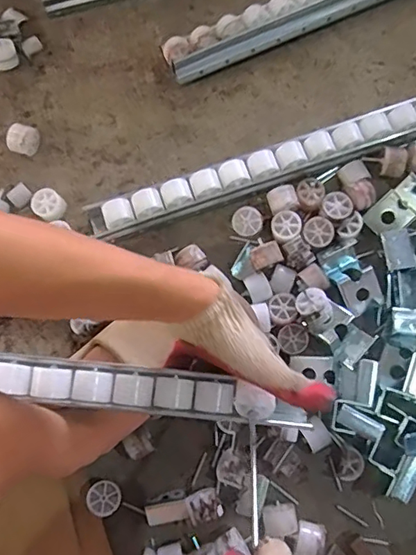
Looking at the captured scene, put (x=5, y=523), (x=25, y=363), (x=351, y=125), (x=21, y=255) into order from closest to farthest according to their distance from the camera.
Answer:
(x=21, y=255) → (x=25, y=363) → (x=5, y=523) → (x=351, y=125)

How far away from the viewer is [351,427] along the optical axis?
0.52 metres

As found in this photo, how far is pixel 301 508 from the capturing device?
538 mm

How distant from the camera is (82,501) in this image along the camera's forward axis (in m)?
0.55

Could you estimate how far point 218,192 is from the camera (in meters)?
0.59

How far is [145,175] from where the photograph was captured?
639mm

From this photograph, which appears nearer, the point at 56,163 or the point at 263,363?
the point at 263,363

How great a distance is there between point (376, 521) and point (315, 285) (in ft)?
0.86

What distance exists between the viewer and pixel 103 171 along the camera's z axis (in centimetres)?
64.4

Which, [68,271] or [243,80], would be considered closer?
[68,271]

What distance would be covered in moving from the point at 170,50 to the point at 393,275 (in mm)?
379

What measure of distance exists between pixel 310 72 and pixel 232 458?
487 millimetres

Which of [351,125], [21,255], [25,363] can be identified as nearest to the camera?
[21,255]

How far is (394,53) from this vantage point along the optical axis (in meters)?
0.66

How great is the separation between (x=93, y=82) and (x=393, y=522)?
2.104 ft

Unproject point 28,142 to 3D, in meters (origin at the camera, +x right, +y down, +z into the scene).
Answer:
(-0.221, -0.166, 0.630)

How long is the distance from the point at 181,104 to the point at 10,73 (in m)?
0.23

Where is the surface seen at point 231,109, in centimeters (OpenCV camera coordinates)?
(3.0, -21.7, 65.2)

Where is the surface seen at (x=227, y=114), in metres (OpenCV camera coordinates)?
(0.026, -0.209, 0.650)

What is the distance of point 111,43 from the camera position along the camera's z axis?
2.234 ft

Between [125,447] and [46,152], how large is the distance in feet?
1.25

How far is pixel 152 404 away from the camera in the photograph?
0.44m
